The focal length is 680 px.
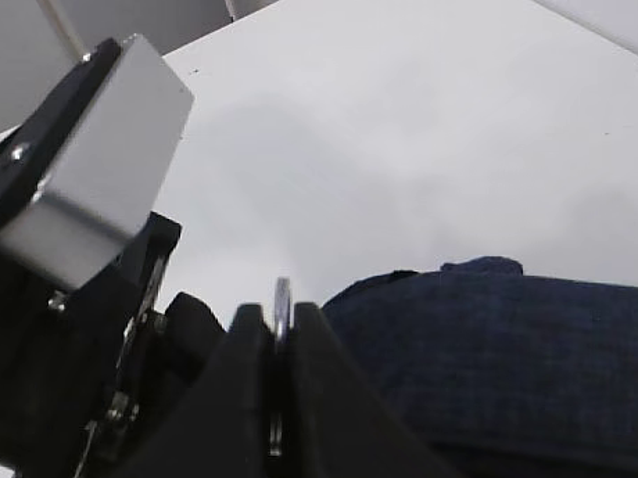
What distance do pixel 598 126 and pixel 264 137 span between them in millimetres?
258

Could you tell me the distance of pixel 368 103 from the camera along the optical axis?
1.888ft

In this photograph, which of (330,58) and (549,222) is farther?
(330,58)

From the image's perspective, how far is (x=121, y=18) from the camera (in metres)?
1.264

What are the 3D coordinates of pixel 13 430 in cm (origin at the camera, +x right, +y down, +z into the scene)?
(-8.5, 5.3, 18.8)

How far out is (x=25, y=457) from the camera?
186 mm

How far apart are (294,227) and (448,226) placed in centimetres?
10.9

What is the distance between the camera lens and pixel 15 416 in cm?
18.8

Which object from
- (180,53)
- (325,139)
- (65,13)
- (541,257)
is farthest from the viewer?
(65,13)

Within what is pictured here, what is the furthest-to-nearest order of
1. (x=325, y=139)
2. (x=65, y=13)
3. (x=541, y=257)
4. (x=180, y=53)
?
(x=65, y=13), (x=180, y=53), (x=325, y=139), (x=541, y=257)

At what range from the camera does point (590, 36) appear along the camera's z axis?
55.9cm

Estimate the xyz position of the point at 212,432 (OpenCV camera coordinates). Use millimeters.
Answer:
(-12, 22, 79)

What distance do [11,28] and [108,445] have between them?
1.079m

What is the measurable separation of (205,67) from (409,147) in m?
0.269

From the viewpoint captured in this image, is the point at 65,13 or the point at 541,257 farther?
the point at 65,13

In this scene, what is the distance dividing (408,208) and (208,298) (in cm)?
15.2

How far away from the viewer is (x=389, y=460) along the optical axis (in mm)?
74

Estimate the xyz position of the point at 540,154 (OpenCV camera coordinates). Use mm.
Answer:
(154, -60, 485)

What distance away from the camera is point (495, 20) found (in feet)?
2.006

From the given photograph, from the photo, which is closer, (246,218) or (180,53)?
(246,218)

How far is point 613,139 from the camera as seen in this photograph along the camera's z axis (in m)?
0.477

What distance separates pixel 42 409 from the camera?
19.0cm

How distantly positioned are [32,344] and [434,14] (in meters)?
0.546
